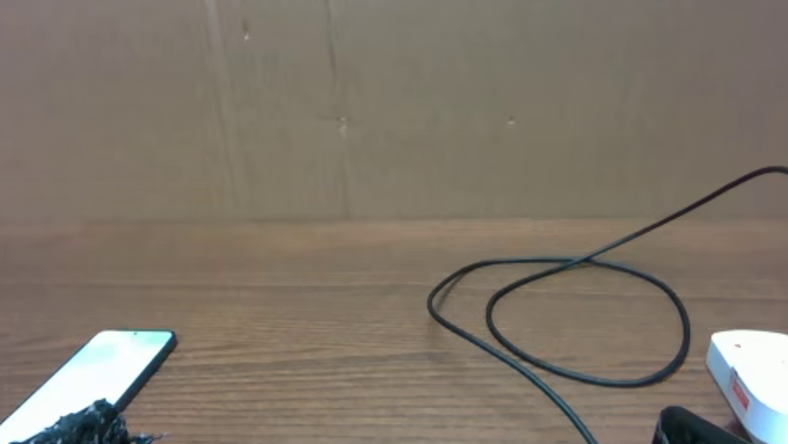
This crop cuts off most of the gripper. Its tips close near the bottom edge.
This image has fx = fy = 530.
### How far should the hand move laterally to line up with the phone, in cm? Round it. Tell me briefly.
Close to 22 cm left.

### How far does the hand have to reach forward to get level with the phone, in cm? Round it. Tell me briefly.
26 cm forward.

